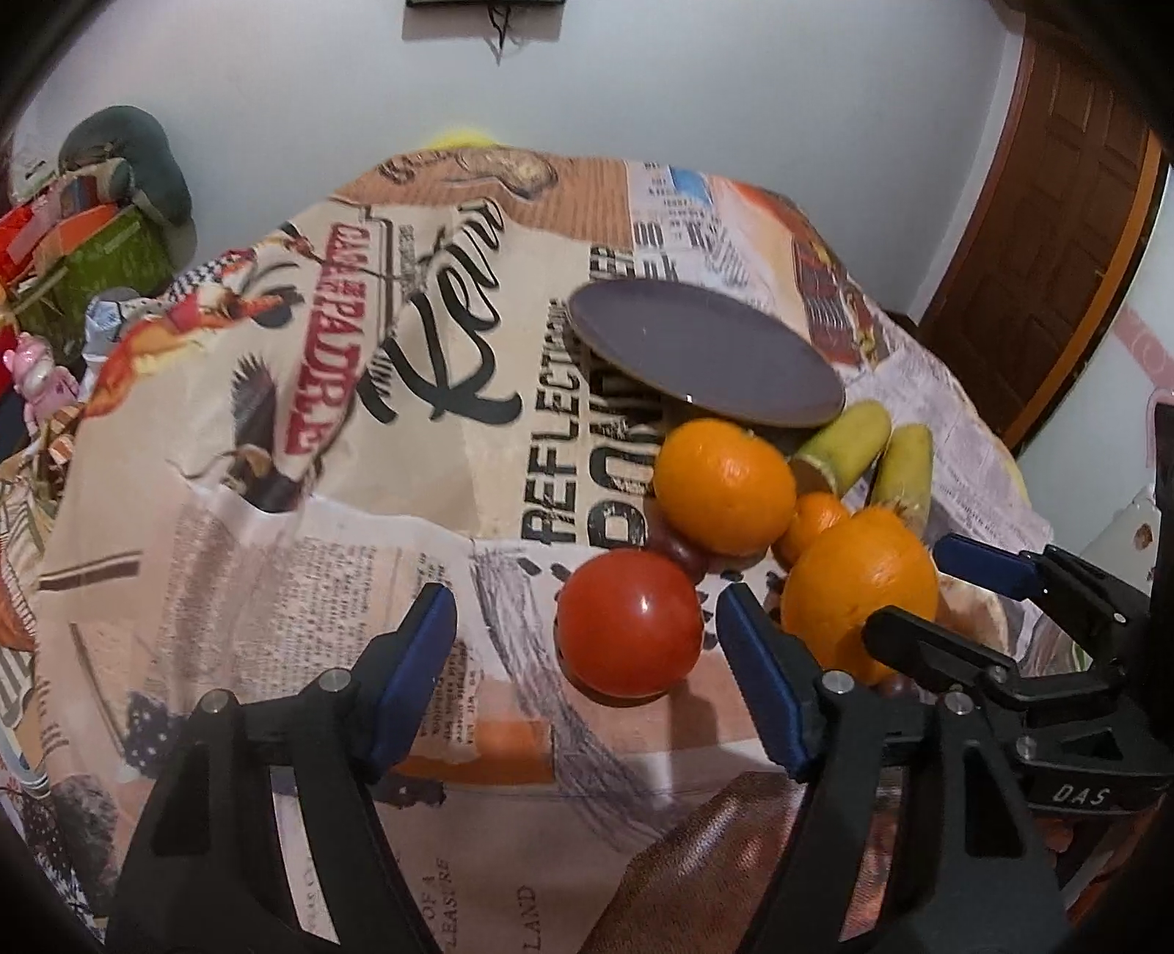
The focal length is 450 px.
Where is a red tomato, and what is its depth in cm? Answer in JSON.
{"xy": [628, 624], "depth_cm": 12.7}
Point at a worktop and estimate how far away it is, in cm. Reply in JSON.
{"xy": [221, 558], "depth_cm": 15.3}
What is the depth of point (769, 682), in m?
0.08
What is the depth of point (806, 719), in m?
0.06
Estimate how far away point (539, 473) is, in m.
0.21
